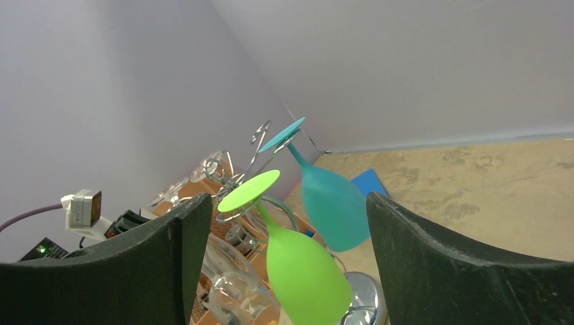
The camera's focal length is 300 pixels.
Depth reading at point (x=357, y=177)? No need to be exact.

82 cm

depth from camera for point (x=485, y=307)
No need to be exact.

6 cm

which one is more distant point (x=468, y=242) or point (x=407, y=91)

Point (x=407, y=91)

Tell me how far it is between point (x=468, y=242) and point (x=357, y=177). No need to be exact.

75 cm

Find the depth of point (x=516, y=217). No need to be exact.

47 cm

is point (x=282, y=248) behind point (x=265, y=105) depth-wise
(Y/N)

N

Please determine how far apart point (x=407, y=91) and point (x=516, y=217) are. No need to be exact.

36 cm

